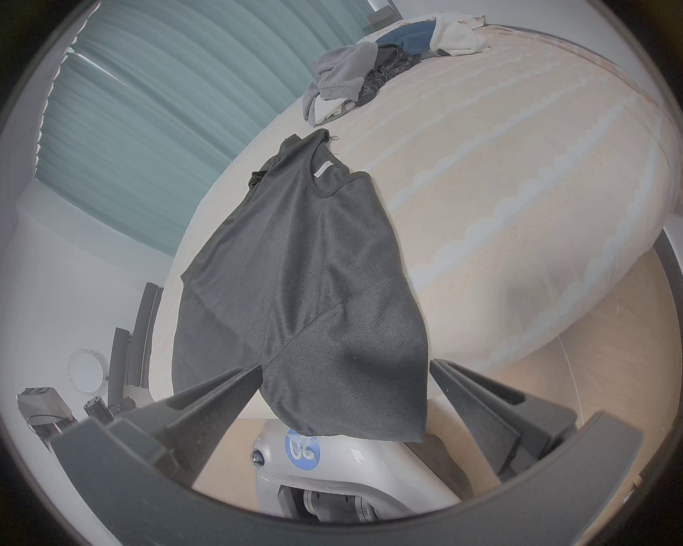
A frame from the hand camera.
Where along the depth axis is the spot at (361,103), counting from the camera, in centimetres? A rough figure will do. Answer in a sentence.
The spot at (361,103) appears at a camera distance of 30 centimetres.
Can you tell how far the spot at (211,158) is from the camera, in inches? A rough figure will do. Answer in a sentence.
From the lens, the spot at (211,158) is about 50 inches away.
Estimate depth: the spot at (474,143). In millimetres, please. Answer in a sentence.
The camera sees the spot at (474,143) at a depth of 134 millimetres.
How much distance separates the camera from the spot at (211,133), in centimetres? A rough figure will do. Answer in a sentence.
The camera is separated from the spot at (211,133) by 109 centimetres.
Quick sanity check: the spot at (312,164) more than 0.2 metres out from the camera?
yes
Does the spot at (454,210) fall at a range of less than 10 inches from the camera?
yes
